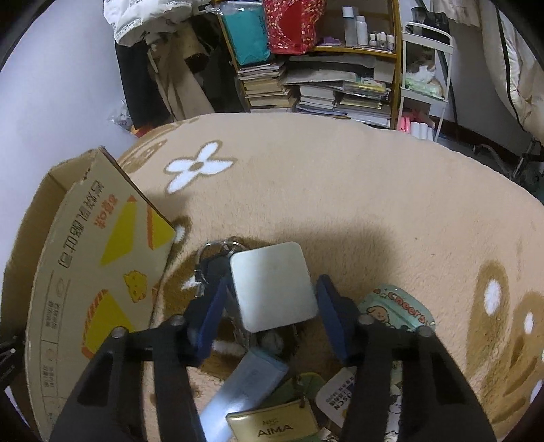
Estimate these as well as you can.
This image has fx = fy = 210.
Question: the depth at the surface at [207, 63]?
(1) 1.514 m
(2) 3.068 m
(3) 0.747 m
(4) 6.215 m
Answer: 3

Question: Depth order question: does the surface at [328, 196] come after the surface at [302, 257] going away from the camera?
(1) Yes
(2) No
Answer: 1

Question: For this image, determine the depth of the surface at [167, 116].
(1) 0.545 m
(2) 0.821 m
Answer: 2

